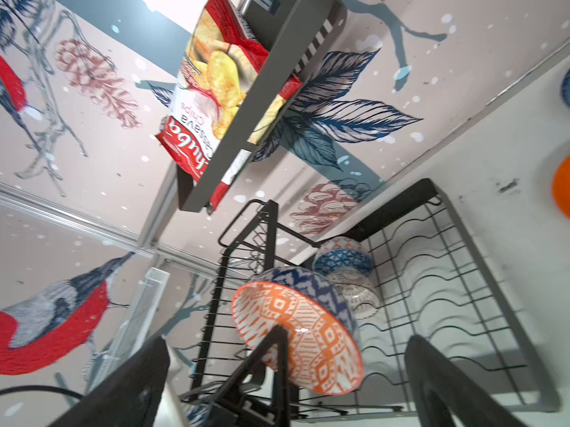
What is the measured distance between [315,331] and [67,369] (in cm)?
69.3

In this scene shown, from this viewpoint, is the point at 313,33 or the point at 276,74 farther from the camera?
the point at 276,74

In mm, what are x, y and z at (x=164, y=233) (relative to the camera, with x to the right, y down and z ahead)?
(-394, 60, 791)

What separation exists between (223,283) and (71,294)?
462 mm

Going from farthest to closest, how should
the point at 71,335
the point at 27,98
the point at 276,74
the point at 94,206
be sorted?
the point at 94,206 → the point at 71,335 → the point at 27,98 → the point at 276,74

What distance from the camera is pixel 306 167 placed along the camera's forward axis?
1.935 ft

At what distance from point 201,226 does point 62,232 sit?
38.4 cm

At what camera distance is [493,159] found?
15.05 inches

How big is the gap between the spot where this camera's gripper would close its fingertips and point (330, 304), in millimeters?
126

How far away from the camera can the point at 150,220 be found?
2.208 feet

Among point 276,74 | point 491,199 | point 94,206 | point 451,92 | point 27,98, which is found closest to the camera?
point 276,74

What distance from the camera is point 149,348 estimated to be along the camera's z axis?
8.5 cm

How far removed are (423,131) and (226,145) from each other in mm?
410

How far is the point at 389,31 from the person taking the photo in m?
0.390

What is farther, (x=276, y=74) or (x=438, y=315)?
(x=438, y=315)

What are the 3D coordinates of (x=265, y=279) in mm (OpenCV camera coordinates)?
(-17, 54, 215)

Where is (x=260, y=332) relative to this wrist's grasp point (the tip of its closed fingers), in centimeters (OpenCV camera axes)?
(-2.6, 6.1, 14.4)

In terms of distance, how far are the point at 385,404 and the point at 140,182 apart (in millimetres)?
696

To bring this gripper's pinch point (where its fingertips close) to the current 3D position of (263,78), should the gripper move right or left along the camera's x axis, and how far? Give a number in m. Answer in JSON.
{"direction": "left", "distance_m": 0.027}

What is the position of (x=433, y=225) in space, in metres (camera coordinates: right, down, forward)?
(0.249, 0.019, 0.402)

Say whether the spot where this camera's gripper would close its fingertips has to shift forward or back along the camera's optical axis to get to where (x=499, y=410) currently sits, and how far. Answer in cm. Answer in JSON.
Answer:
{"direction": "back", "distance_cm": 3.4}

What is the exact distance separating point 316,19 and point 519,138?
14.01 inches

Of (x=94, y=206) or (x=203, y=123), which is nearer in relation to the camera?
(x=203, y=123)

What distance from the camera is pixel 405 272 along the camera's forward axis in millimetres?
409

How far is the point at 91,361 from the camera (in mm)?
611

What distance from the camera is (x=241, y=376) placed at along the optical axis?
0.678 ft

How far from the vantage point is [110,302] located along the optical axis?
68.9 centimetres
